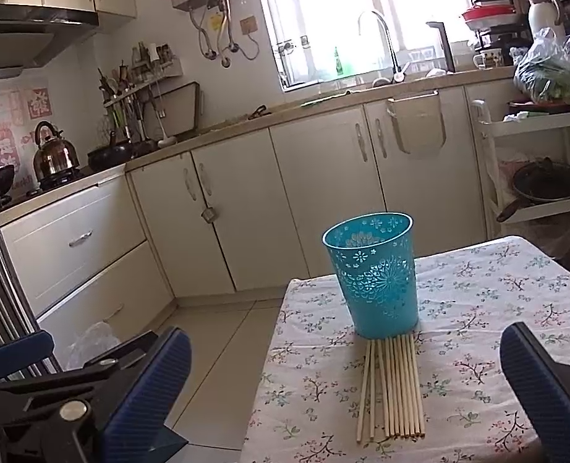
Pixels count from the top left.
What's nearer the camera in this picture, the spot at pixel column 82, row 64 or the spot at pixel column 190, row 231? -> spot at pixel column 190, row 231
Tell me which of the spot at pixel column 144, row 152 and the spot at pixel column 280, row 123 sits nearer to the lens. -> spot at pixel column 280, row 123
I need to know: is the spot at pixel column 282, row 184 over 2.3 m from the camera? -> No.
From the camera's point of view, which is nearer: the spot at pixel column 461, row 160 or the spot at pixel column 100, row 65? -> spot at pixel column 461, row 160
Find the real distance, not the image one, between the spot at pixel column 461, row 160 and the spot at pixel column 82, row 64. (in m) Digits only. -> 2.21
